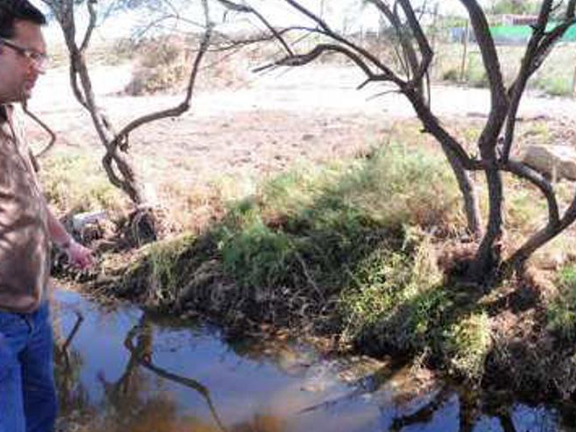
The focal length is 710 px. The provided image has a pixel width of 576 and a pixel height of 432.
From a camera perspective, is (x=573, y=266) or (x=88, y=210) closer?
(x=573, y=266)

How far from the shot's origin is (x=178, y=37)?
21.8 feet

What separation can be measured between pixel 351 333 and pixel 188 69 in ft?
37.2

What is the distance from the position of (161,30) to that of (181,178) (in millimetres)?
1733

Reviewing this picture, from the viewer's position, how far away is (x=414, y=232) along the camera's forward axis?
5066mm

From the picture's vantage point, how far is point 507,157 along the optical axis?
4.20 m

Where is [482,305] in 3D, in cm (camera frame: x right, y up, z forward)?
(125, -58, 453)

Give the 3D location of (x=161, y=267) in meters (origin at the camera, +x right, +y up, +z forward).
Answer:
(-1.01, -0.41, 5.72)

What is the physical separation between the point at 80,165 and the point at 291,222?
120 inches

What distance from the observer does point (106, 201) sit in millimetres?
6853

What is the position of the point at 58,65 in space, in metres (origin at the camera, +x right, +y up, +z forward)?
(-5.17, 3.41, 16.14)

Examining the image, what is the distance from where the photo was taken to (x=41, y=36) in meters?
2.22

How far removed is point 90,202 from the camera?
22.7ft

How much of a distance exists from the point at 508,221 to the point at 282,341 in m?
1.87

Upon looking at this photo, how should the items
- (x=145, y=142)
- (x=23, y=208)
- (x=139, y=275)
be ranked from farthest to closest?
1. (x=145, y=142)
2. (x=139, y=275)
3. (x=23, y=208)

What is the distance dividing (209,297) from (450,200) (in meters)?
2.00

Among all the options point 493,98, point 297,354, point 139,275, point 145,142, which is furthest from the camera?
point 145,142

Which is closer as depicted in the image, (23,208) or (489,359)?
(23,208)

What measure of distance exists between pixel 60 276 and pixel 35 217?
162 inches

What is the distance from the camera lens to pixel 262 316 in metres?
5.27

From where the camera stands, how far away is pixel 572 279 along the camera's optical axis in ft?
14.2

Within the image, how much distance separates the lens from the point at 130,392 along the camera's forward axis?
452cm

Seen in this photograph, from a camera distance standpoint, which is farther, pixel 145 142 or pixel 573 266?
pixel 145 142
